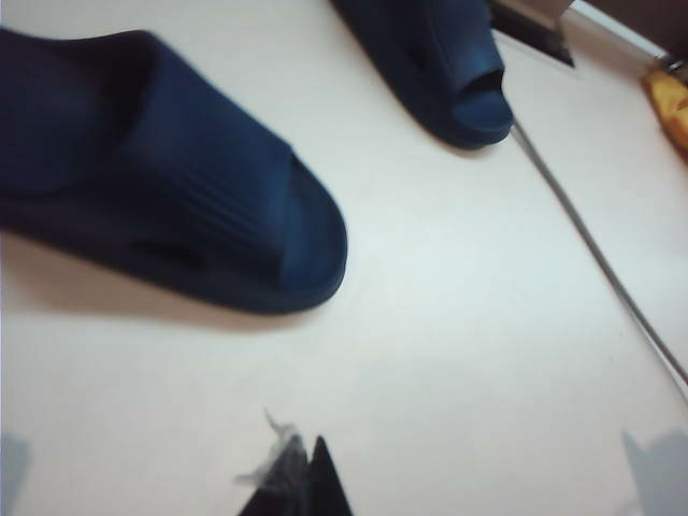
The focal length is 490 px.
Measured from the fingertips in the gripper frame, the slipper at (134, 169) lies 3.4 inches to the left, 0.4 inches up and 5.4 inches forward.
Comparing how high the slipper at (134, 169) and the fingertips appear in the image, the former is higher.
